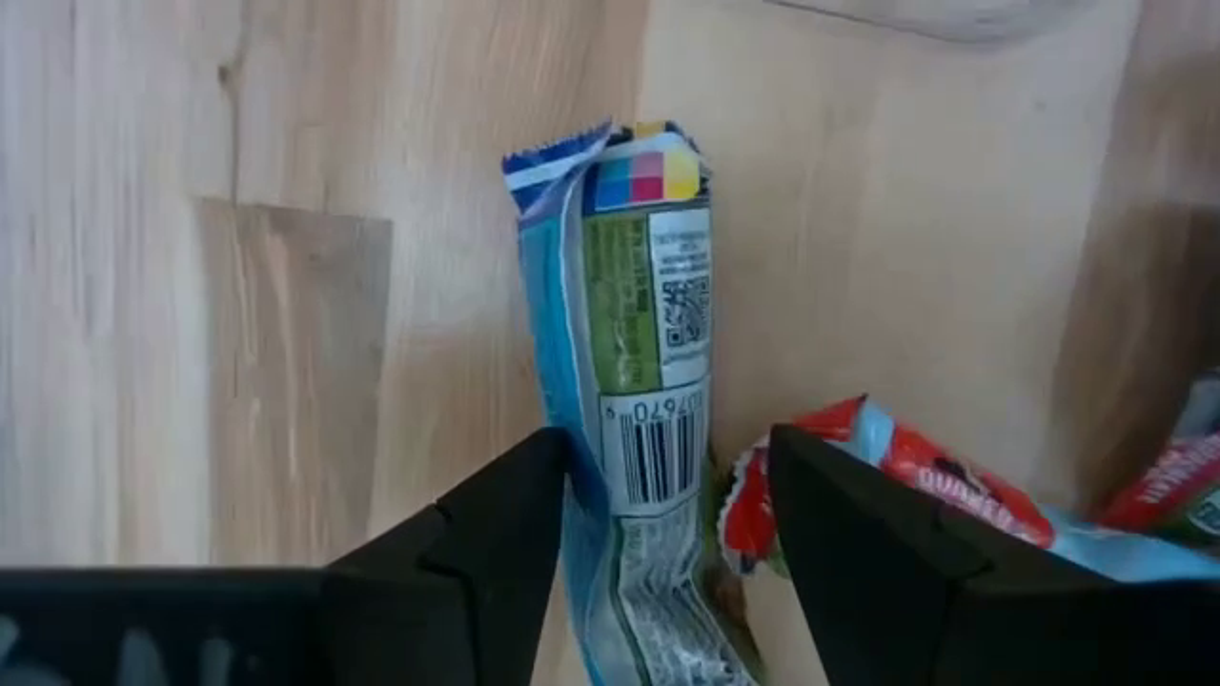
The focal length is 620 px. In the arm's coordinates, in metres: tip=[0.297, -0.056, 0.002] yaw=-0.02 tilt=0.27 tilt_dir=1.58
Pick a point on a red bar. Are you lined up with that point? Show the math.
Red bar: pixel (969, 490)
Where the gripper would land: (672, 456)
Error right in the image ≈ 0.051 m
Error up in the image ≈ -0.005 m
Image right, in the arm's axes = (cos(yaw), sin(yaw)) = (cos(-0.02), sin(-0.02)) = (1.000, -0.020)
Image up, in the arm's axes = (-sin(yaw), cos(yaw)) = (0.020, 1.000)
Move = error right × image right + error up × image up = 0.051 × (1.000, -0.020) + (-0.005) × (0.020, 1.000) = (0.051, -0.006) m
New position = tip + move = (0.297, -0.056) + (0.051, -0.006) = (0.348, -0.062) m
Distance to move = √(0.051² + (-0.006)²) = 0.051 m
Lined up (within 0.02 m)? 0.051 ≥ 0.02, so no
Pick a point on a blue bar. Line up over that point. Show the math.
Blue bar: pixel (639, 382)
Where the gripper would land: (672, 456)
Error right in the image ≈ -0.006 m
Error up in the image ≈ 0.015 m
Image right, in the arm's axes = (cos(yaw), sin(yaw)) = (cos(-0.02), sin(-0.02)) = (1.000, -0.020)
Image up, in the arm's axes = (-sin(yaw), cos(yaw)) = (0.020, 1.000)
Move = error right × image right + error up × image up = -0.006 × (1.000, -0.020) + 0.015 × (0.020, 1.000) = (-0.006, 0.015) m
New position = tip + move = (0.297, -0.056) + (-0.006, 0.015) = (0.291, -0.041) m
Distance to move = √((-0.006)² + 0.015²) = 0.016 m
Lined up before moving (within 0.02 m)? 0.016 < 0.02, so yes
